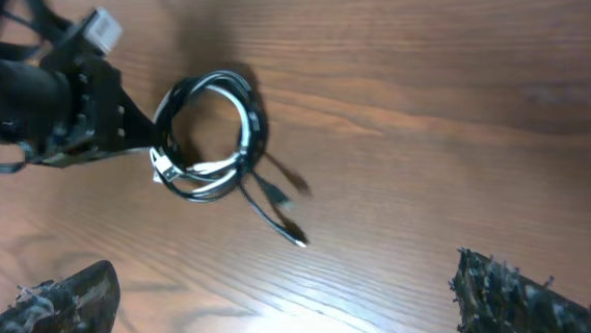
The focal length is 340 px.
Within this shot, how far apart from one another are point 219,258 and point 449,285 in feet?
0.673

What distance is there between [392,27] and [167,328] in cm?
36.8

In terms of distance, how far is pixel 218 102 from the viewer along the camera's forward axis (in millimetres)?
365

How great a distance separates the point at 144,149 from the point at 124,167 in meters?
0.105

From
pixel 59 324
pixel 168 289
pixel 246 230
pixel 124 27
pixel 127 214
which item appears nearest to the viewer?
pixel 59 324

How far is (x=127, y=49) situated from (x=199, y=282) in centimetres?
31.7

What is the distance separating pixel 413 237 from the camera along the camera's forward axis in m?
0.273

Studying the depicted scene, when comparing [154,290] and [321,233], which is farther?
[154,290]

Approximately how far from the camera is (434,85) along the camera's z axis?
0.944 feet

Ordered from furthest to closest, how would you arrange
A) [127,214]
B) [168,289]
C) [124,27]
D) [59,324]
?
1. [124,27]
2. [127,214]
3. [168,289]
4. [59,324]

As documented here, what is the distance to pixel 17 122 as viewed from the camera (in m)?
0.216

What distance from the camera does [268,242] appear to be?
316 millimetres

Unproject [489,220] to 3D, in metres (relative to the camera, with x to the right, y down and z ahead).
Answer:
(0.144, 0.040, 0.256)

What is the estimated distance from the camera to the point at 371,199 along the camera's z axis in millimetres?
289

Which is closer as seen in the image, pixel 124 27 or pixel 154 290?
pixel 154 290

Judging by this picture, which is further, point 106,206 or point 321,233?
point 106,206

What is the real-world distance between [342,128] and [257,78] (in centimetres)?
10.9

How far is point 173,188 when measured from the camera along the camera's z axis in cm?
34.9

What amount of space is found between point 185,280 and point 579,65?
0.383 metres

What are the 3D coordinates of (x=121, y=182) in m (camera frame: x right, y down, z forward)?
(-0.212, 0.020, 0.398)

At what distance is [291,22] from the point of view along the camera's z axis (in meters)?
0.350

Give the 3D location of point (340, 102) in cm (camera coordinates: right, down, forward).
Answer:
(4.1, -5.9, 31.5)

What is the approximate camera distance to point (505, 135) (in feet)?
0.862
